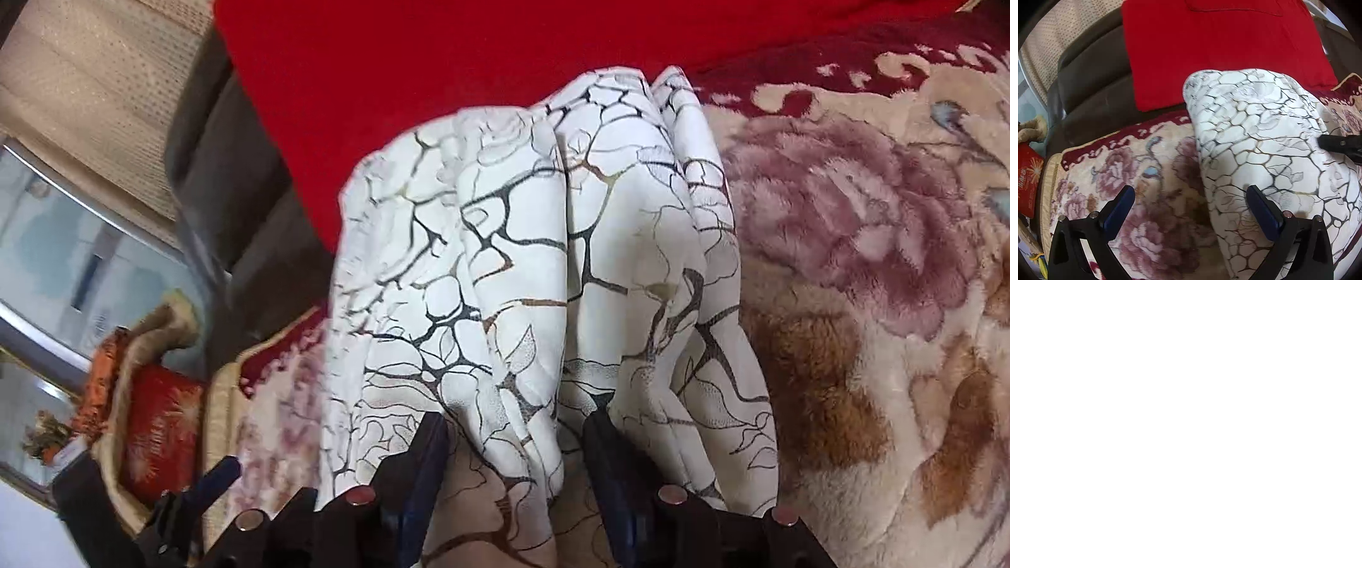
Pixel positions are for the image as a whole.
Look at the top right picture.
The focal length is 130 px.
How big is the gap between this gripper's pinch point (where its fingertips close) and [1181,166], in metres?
0.094

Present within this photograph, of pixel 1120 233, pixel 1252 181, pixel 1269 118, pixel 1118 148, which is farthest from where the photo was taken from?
pixel 1118 148

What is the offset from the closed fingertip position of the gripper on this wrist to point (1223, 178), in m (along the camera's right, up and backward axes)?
(0.036, 0.003, -0.003)

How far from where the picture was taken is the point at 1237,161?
0.128 metres

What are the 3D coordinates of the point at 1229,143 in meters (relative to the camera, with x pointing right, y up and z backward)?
(0.045, 0.005, -0.145)

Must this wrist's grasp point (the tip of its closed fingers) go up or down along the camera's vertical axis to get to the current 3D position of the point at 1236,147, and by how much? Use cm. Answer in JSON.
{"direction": "up", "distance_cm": 3.5}

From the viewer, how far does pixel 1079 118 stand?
1.281 feet

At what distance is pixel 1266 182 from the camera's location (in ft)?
0.331

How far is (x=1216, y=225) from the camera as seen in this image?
12.3cm

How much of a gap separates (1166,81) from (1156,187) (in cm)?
28.1

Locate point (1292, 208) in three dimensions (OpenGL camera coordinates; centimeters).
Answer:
(8.4, -4.9, -7.4)

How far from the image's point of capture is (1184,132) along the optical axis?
0.894ft

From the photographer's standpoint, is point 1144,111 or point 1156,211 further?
point 1144,111

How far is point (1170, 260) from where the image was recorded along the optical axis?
0.130 m

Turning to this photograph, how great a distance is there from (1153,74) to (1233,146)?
0.320m

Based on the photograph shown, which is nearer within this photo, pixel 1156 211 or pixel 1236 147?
pixel 1236 147

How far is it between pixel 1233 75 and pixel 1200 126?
4.22 inches

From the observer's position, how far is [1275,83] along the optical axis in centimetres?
15.1

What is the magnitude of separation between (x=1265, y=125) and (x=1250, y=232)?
111 mm

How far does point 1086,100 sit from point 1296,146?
0.630 metres

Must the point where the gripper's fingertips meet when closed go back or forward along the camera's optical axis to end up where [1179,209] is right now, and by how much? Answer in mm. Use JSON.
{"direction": "forward", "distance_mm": 48}

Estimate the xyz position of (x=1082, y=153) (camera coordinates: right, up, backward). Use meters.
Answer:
(-0.396, -0.023, -0.372)

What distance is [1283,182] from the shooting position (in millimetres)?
91

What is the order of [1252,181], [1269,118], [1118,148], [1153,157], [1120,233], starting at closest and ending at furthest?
[1252,181]
[1269,118]
[1120,233]
[1153,157]
[1118,148]

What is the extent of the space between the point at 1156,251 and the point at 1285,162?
0.196m

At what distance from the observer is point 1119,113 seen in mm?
372

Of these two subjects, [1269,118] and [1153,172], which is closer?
[1269,118]
